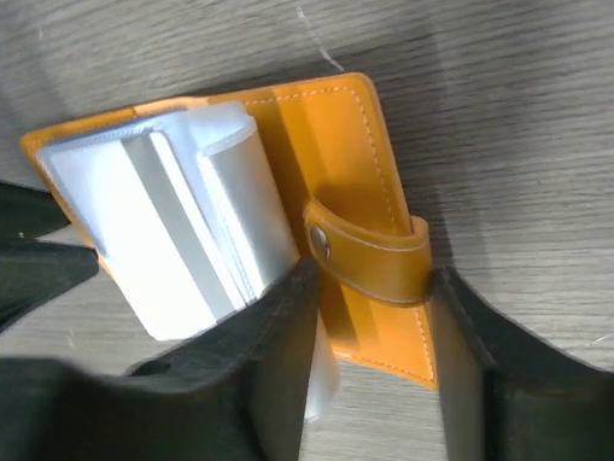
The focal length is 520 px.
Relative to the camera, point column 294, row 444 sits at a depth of 111 mm.
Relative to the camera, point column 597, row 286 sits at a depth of 150 mm.
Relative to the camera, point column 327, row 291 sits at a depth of 165 mm.
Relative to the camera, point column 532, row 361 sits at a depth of 73 mm.
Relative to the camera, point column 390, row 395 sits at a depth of 221 mm.
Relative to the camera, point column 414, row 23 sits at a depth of 133 mm.
